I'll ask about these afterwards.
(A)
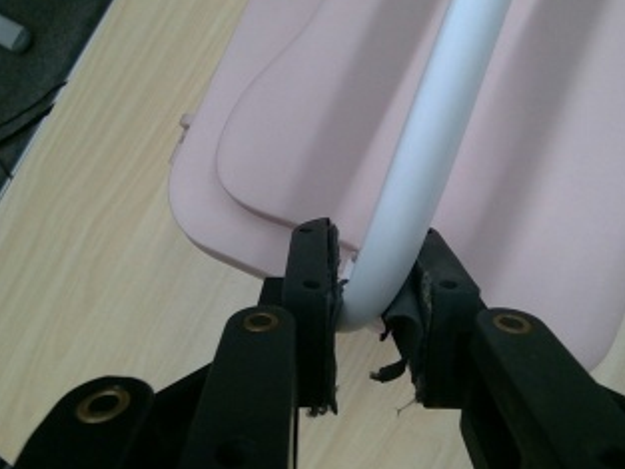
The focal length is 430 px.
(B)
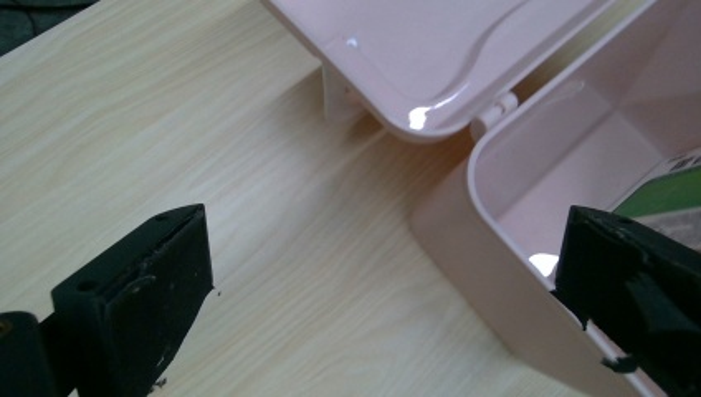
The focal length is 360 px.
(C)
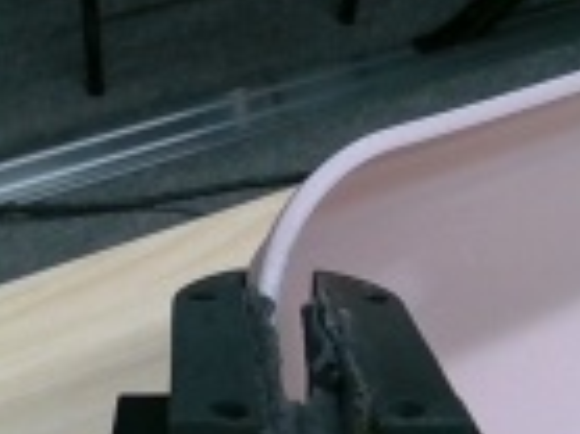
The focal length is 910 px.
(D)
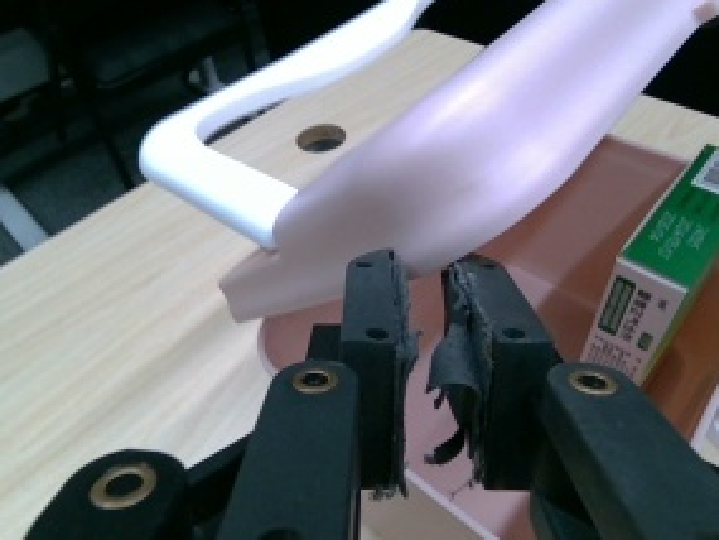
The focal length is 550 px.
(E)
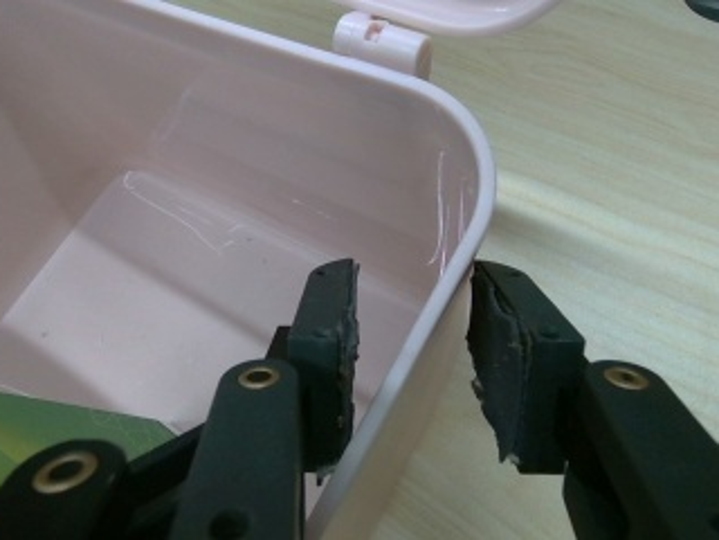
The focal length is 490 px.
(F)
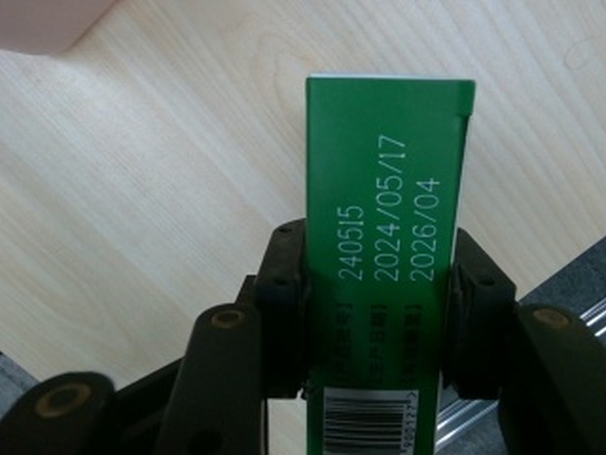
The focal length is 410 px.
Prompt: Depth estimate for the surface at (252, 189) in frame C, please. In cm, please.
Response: 124.4cm or so.

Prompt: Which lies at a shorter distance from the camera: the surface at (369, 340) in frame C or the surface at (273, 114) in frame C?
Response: The surface at (369, 340) in frame C is nearer.

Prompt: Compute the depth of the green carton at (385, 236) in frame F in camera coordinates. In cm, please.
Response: Somewhere near 7.8cm.

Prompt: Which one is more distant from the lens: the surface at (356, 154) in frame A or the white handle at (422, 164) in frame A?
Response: The surface at (356, 154) in frame A is farther.

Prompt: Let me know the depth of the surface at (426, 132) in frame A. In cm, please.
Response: That's 7.5cm.

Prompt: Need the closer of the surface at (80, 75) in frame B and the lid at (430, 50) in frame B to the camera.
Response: That's the lid at (430, 50) in frame B.

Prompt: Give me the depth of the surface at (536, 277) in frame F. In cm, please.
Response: Estimated at 25.8cm.

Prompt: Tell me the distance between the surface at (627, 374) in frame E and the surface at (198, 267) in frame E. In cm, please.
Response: Somewhere around 20.7cm.

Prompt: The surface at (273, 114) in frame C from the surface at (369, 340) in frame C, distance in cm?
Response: That's roughly 125.5cm.

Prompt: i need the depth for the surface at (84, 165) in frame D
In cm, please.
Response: 167.2cm, roughly.

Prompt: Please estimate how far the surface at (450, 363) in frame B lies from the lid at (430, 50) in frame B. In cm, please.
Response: Around 20.7cm, point to point.

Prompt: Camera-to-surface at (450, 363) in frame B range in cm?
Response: It's 25.3cm away.

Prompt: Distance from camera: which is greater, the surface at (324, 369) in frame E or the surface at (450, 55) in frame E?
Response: The more distant is the surface at (450, 55) in frame E.

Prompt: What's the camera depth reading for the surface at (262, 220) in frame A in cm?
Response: Depth: 14.1cm.

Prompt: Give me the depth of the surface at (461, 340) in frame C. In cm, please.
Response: That's 17.8cm.

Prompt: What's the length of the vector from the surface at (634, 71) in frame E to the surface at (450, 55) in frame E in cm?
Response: Approximately 9.3cm.

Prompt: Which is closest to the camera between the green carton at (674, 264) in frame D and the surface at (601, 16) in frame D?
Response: The surface at (601, 16) in frame D is nearer.

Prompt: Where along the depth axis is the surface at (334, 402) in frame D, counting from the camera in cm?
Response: 6.6cm.

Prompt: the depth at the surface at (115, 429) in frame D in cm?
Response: 34.5cm.

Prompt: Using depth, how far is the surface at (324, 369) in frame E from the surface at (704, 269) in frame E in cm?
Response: I'd say 19.1cm.

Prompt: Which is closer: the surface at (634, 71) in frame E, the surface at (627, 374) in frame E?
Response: Should be the surface at (627, 374) in frame E.

